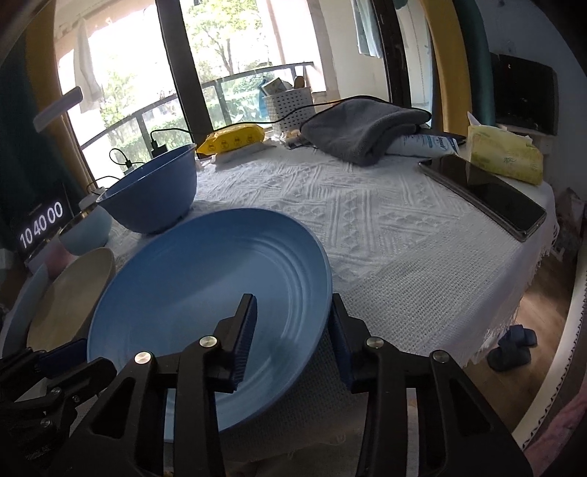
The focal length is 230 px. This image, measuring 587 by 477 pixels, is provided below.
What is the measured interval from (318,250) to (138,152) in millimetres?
2177

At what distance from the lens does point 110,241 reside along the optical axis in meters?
0.302

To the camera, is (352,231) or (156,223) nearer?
(352,231)

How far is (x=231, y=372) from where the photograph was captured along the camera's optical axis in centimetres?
6.7

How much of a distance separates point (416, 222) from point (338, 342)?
13.6 cm

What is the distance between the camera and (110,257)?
0.679 feet

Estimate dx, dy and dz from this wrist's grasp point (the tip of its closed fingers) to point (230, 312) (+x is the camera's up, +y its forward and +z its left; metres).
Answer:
(-0.013, 0.015, 0.041)

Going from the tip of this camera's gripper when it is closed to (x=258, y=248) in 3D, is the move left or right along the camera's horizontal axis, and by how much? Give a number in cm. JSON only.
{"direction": "left", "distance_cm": 2.6}

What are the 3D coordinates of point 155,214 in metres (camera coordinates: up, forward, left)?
(0.031, 0.239, 0.163)

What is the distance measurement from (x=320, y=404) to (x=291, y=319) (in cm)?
5.2

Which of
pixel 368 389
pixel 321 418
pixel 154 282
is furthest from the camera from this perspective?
pixel 154 282

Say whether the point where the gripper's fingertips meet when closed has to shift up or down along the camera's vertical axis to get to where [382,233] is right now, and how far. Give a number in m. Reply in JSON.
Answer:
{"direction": "up", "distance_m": 0.041}

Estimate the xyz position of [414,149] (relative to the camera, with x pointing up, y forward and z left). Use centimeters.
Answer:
(12.7, 26.8, -17.6)

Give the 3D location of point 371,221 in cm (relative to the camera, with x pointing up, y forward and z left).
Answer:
(1.6, 18.8, -7.1)

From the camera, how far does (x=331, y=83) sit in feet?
6.076

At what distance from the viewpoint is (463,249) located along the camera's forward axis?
0.135 metres

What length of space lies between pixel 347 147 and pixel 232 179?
0.627 feet

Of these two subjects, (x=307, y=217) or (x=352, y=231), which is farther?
(x=307, y=217)

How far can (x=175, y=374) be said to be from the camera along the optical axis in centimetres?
6.2

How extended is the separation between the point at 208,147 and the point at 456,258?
1.575 feet

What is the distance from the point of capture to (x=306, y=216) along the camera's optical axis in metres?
0.218

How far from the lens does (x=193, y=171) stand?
267 mm

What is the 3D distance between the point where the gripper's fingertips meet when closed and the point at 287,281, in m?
0.020

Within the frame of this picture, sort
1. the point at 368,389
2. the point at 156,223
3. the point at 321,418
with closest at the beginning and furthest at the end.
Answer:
1. the point at 368,389
2. the point at 321,418
3. the point at 156,223

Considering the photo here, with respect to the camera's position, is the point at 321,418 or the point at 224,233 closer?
the point at 321,418

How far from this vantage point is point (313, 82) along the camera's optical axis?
1.900 meters

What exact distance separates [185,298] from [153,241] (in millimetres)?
78
